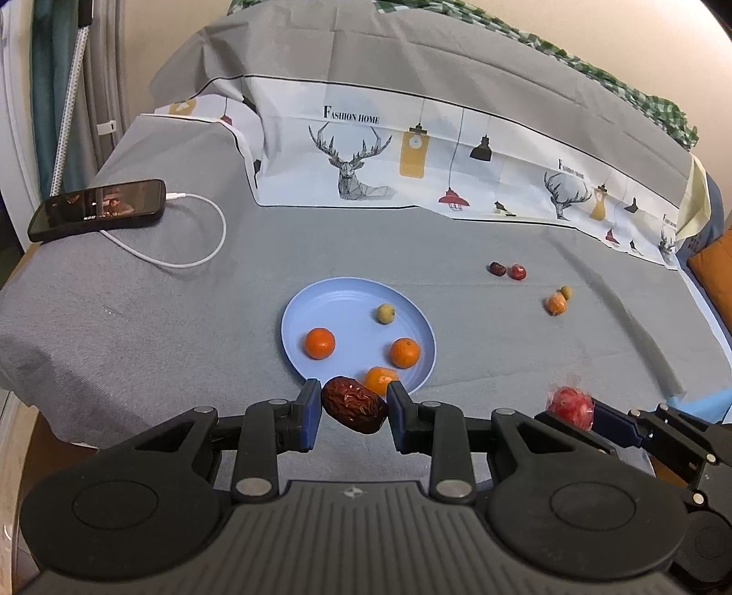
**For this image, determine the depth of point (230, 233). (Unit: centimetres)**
roughly 45.6 centimetres

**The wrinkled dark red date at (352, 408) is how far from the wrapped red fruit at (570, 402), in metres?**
roughly 0.123 metres

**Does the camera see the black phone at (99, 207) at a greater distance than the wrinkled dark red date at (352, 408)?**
yes

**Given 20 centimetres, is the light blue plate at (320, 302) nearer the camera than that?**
no

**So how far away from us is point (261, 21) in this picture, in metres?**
roughly 0.506 metres

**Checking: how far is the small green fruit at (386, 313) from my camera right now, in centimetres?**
roughly 45.8 centimetres

